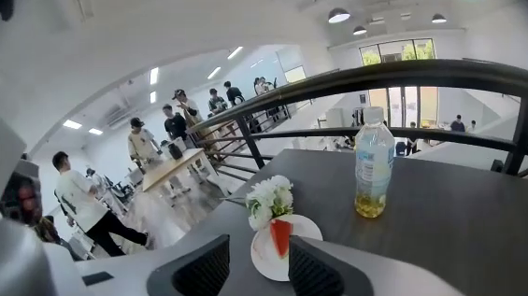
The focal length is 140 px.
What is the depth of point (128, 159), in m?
4.908
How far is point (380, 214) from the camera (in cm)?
22.9
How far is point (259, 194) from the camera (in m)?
0.342
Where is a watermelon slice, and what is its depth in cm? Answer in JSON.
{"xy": [281, 236], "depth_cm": 26.6}
